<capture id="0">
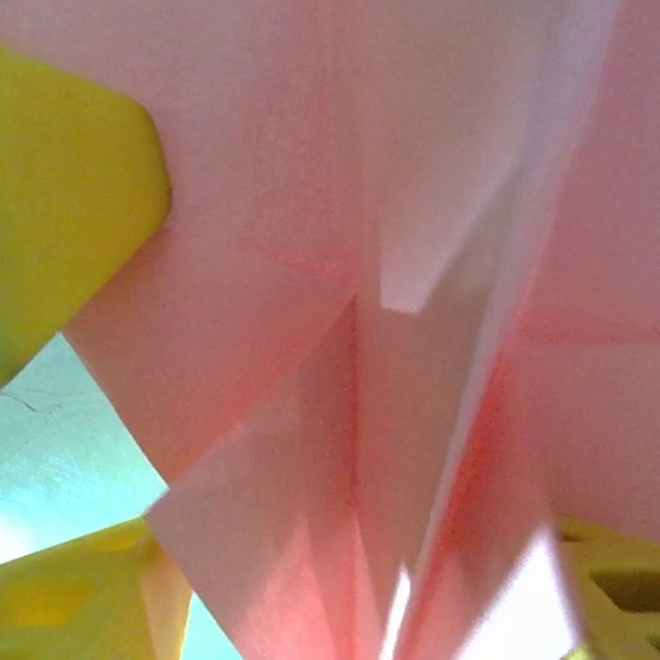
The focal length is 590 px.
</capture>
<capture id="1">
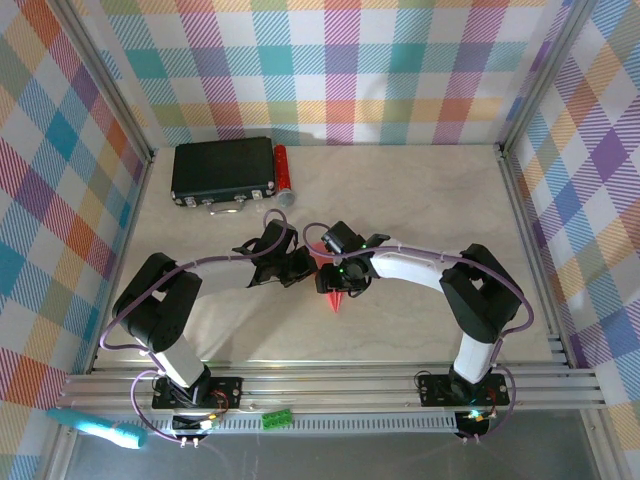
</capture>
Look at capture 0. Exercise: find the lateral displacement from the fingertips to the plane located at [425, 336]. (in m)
0.012 m to the right or so.
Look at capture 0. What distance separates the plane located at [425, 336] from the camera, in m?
Approximately 0.079 m.
